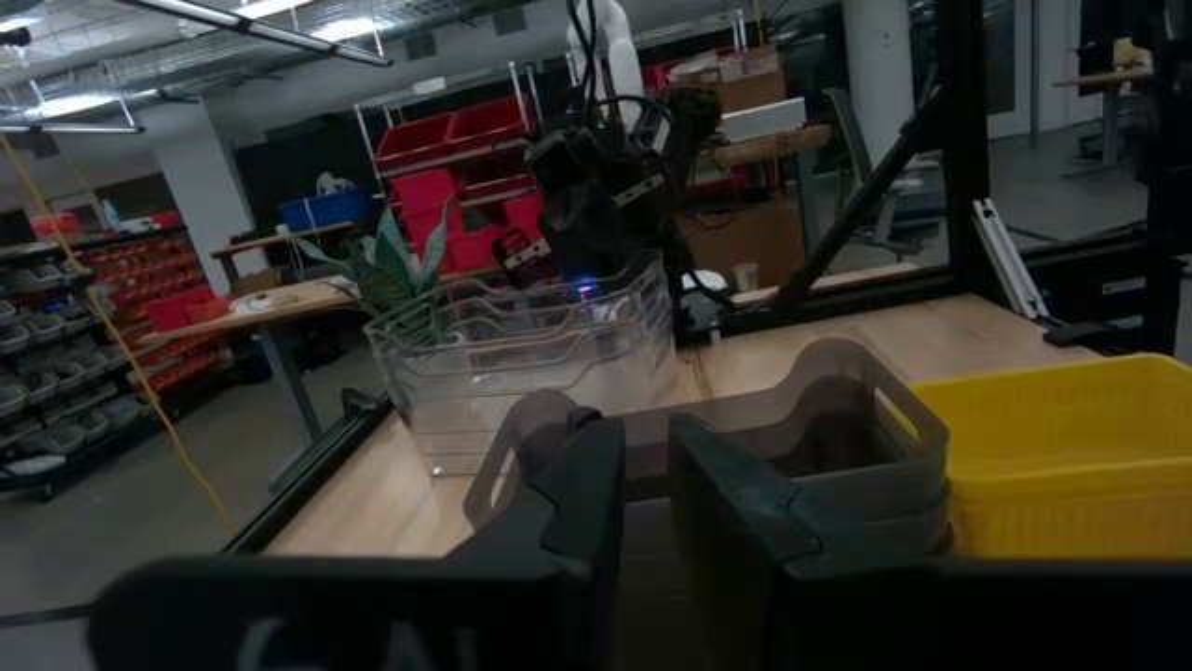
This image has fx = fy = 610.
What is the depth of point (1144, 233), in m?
0.70
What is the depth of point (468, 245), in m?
2.51
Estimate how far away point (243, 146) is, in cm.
470.7
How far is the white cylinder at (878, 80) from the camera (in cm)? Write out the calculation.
Real size ~ 37.1 cm
Edges: (851, 82), (911, 79)
Apparent size = sqrt((911 - 851)**2 + (82 - 79)**2) = 60 px
Depth = focal length * real size / apparent size = 610 * 37.1 / 60 = 377.2 cm
